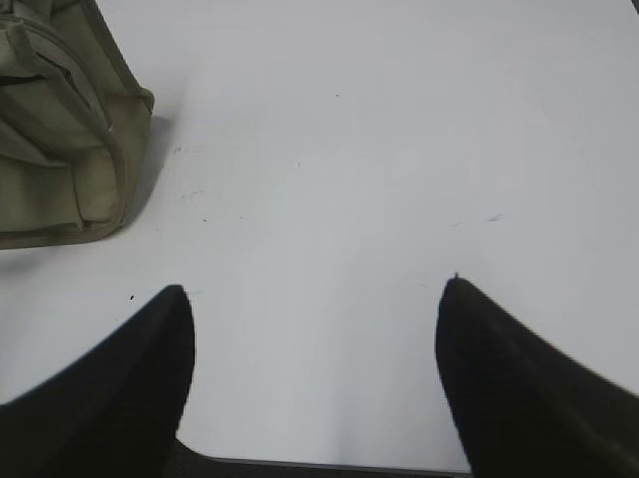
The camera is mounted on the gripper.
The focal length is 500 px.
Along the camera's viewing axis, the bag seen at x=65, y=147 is 38.6 cm out.
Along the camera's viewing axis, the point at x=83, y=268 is 41.8 cm out.
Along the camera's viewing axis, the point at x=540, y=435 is 7.2 cm out.
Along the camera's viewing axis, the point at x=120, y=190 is 42.2 cm out.
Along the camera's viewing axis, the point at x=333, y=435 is 32.7 cm out.
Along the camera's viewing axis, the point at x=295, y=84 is 52.4 cm out.
